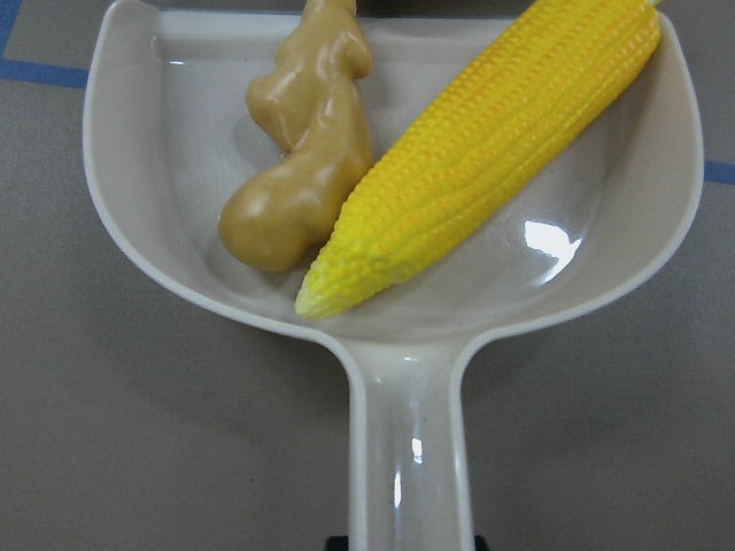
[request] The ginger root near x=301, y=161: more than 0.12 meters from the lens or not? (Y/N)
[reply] Y.
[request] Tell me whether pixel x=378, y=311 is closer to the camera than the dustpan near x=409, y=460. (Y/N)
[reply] N.
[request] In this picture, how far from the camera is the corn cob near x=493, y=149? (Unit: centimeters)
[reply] Around 19.3 centimeters.
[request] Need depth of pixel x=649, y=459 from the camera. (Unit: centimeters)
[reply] Around 20.9 centimeters.
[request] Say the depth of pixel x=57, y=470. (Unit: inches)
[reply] Around 7.9 inches.
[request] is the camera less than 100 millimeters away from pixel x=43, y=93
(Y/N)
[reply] N.
